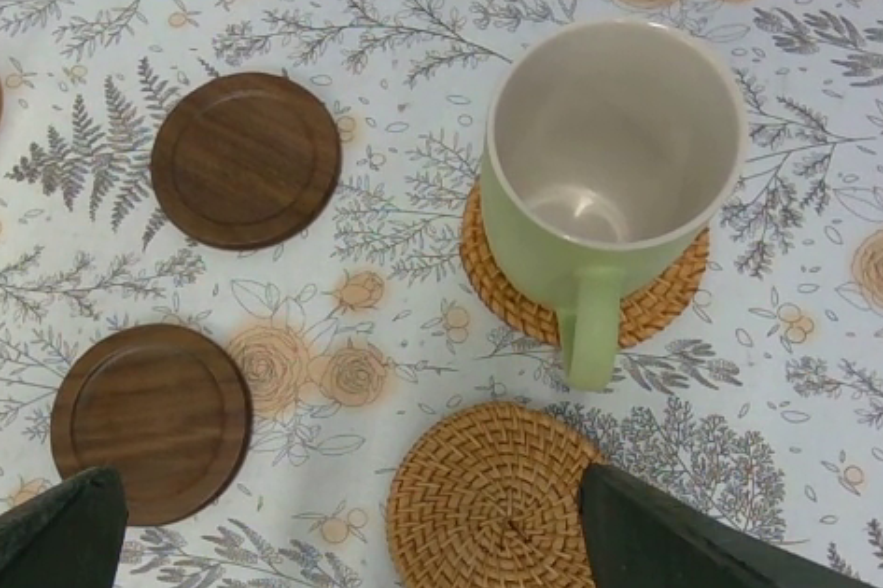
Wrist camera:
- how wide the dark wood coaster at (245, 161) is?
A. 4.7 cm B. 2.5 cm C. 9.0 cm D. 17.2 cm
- C. 9.0 cm
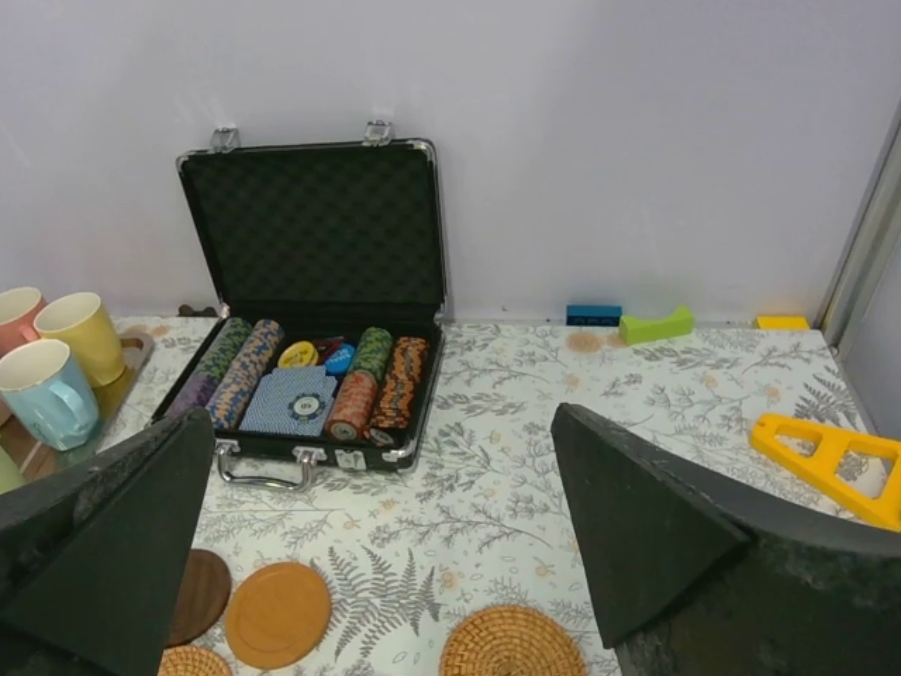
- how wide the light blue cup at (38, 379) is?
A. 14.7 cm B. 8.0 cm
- B. 8.0 cm
